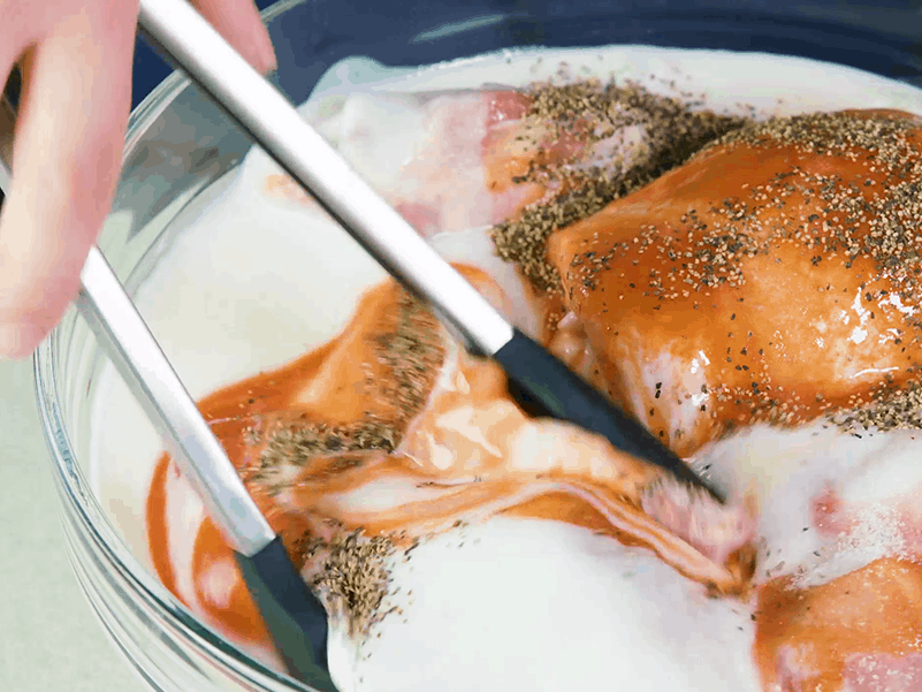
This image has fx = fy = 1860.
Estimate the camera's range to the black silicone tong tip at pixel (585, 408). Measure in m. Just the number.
0.355
